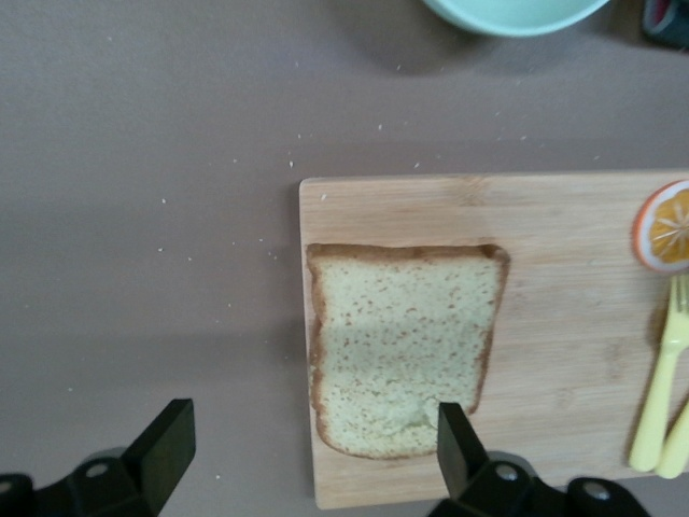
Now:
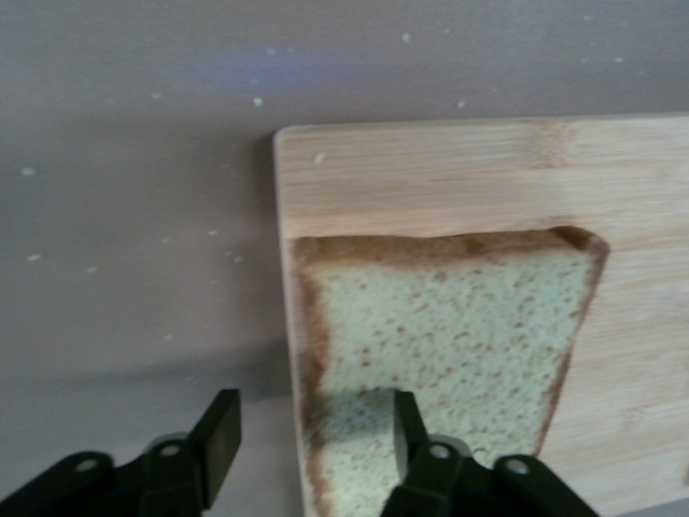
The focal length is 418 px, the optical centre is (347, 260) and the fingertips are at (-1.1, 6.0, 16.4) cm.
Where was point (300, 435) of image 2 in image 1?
[309, 374]
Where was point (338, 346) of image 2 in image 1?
[331, 310]
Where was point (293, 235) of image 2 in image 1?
[307, 242]
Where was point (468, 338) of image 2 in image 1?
[416, 312]
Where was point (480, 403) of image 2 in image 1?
[428, 361]
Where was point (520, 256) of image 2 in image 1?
[447, 260]
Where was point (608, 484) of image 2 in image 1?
[552, 453]
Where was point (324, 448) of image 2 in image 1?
[322, 381]
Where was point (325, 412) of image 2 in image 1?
[323, 354]
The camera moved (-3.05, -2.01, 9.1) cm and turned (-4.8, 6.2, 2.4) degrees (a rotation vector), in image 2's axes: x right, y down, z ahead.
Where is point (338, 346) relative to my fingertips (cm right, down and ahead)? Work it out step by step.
In image 1: (331, 310)
Lens distortion: small
With the camera's turn undone = (331, 310) rotated by (4.8, -6.2, -2.4) degrees = (287, 277)
Shift in y = 277 - 346 = -69 px
Pixels from centre = 277 - 260 = 17 px
Depth = (focal length · move down - pixels from centre · move ahead) / shift = (418 · (-2.01) - 17 · 9.1) / (-69) = (-840.18 - 154.7) / (-69) = -994.88 / (-69) = 14.4 cm
Right of the camera = (x - centre x) · depth / focal length = (338 - 347) · 14.4 / 418 = -0.3 cm
Down from the camera = (y - centre y) · depth / focal length = (346 - 260) · 14.4 / 418 = 3.0 cm
From the fingertips = (right, down, depth) - fingertips = (-0.3, 3.0, 14.4) - (-1.1, 6.0, 16.4) = (0.8, -3.0, -2.0) cm
Would the fingertips close on that exact spot? no
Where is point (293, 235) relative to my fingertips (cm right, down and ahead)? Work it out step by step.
In image 1: (307, 242)
Lens distortion: small
With the camera's turn undone = (307, 242) rotated by (4.8, -6.2, -2.4) degrees = (259, 209)
Shift in x = 259 - 293 = -34 px
Pixels from centre = 259 - 347 = -88 px
Depth = (focal length · move right - pixels from centre · move ahead) / shift = (418 · (-3.05) - (-88) · 9.1) / (-34) = (-1274.9 - (-800.8)) / (-34) = -474.1 / (-34) = 13.9 cm
Right of the camera = (x - centre x) · depth / focal length = (293 - 347) · 13.9 / 418 = -1.8 cm
Down from the camera = (y - centre y) · depth / focal length = (235 - 260) · 13.9 / 418 = -0.8 cm
From the fingertips = (right, down, depth) - fingertips = (-1.8, -0.8, 13.9) - (-1.1, 6.0, 16.4) = (-0.7, -6.8, -2.5) cm
Would the fingertips close on that exact spot? no
